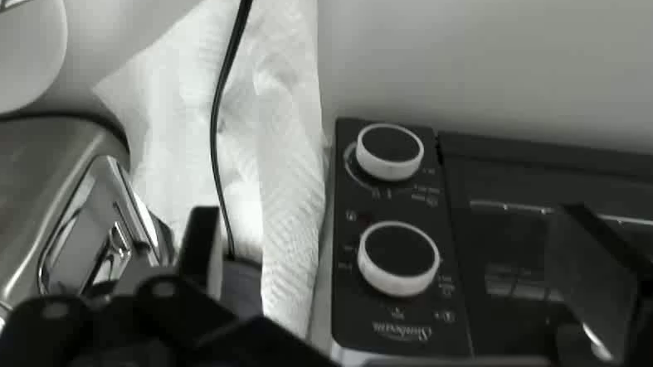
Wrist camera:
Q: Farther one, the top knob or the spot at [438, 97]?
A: I'd go with the spot at [438, 97].
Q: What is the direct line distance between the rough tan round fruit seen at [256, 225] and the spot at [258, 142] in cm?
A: I can't spot any rough tan round fruit.
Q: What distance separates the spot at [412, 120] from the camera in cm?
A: Close to 46.6 cm.
